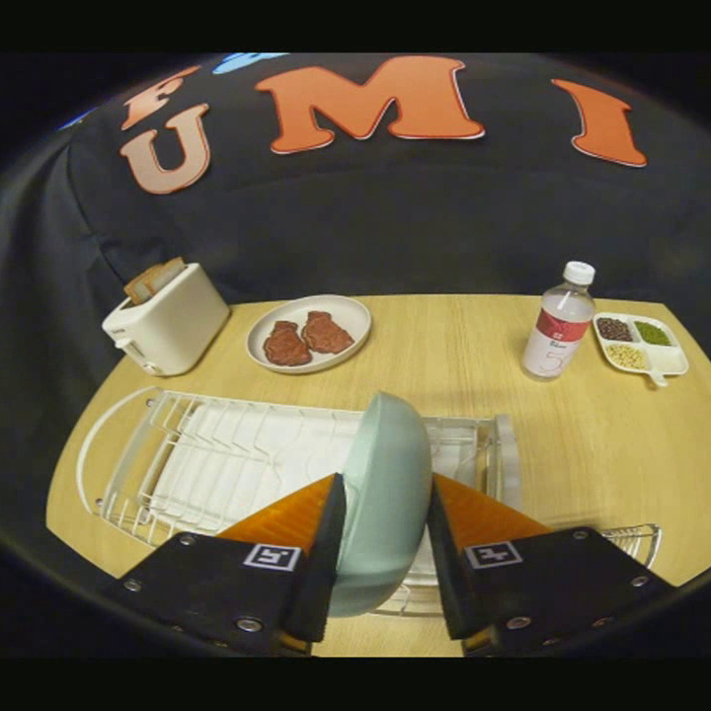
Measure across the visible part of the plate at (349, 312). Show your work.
Physical size ≈ 19.5 cm
Opposite edges: (247, 350), (371, 319)
Apparent size = √((371 − 247)² + (350 − 319)²) = 128 px
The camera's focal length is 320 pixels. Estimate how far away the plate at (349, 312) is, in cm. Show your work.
Depth = focal length × physical size / apparent size = 320 × 19.5 / 128 = 48.8 cm
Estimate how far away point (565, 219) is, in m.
0.390
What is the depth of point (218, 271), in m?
0.565
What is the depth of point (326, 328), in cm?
46.4
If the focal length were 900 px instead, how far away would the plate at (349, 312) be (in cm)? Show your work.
Depth = focal length × physical size / apparent size = 900 × 19.5 / 128 = 137.1 cm
